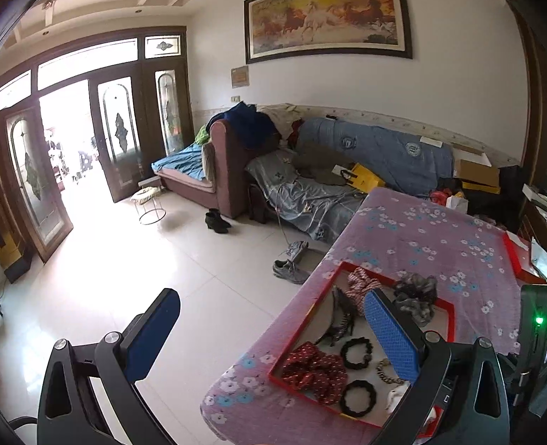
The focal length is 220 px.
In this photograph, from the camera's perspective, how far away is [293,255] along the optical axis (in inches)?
59.78

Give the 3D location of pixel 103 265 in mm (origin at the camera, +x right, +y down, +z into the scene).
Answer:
(-1575, 385, 1537)

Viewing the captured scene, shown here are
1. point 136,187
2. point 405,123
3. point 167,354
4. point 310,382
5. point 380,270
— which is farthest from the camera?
point 136,187

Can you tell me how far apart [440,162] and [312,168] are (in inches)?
42.80

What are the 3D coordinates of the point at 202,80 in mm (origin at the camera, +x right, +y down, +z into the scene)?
(-1107, -2234, 2759)

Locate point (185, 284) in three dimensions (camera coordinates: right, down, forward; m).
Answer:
(-0.617, 0.433, 1.397)

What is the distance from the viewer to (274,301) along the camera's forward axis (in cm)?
127.0

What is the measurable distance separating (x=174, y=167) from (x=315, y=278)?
2.393 metres

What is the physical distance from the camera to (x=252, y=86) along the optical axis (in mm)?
2350

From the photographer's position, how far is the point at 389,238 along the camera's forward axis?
523 mm

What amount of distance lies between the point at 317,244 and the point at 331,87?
152.8 centimetres

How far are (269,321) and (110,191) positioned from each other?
9.664 ft

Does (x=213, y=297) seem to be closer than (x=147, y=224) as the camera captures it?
Yes

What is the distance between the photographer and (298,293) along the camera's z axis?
39.4 centimetres

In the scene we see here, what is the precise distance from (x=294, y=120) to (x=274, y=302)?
1.681 metres

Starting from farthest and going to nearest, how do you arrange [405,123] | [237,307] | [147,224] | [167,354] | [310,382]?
[147,224], [405,123], [237,307], [167,354], [310,382]

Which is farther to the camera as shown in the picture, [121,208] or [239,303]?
[121,208]

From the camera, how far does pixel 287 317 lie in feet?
1.140

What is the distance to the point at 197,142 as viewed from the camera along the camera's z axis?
288.8 cm

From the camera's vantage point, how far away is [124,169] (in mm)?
2618

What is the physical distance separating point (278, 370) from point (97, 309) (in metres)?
1.657

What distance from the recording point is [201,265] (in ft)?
5.114

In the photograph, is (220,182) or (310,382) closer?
(310,382)
